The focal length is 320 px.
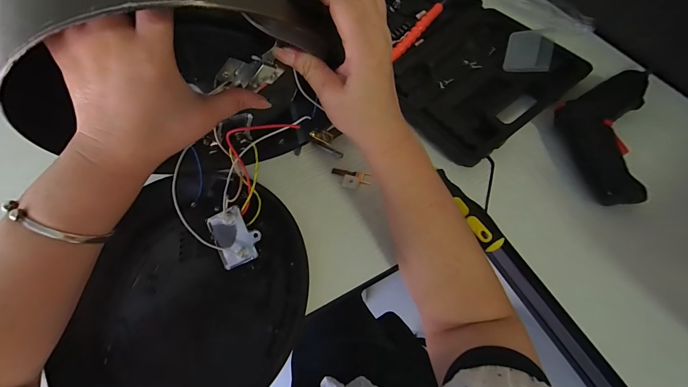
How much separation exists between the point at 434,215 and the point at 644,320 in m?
0.236

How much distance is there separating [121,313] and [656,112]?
2.668 feet

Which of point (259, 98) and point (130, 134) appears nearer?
point (130, 134)

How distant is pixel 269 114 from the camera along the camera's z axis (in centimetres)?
35.8

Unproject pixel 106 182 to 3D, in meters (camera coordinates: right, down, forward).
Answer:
(-0.162, -0.007, 0.217)

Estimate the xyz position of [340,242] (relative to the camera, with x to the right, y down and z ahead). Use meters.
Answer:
(-0.004, 0.056, 0.364)

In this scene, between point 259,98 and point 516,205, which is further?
point 516,205

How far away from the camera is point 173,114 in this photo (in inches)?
8.55

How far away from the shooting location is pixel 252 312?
0.325 meters

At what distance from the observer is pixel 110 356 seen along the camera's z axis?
0.324 metres

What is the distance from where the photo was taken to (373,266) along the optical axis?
0.348 metres

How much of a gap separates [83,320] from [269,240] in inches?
8.42

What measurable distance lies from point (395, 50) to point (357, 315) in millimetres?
468

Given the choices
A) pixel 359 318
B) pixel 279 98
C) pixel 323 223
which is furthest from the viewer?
pixel 359 318

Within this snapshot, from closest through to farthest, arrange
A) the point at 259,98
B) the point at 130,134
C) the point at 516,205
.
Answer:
the point at 130,134 < the point at 259,98 < the point at 516,205

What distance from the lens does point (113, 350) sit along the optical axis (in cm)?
32.6

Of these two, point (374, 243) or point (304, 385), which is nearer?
point (374, 243)

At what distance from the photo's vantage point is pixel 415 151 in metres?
0.258

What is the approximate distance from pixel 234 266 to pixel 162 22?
0.779ft

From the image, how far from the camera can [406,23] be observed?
471mm

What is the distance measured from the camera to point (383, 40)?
0.722ft

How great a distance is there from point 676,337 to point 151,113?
44.9cm

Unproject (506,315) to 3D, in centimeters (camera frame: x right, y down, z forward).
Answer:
(14.6, 11.0, 28.7)
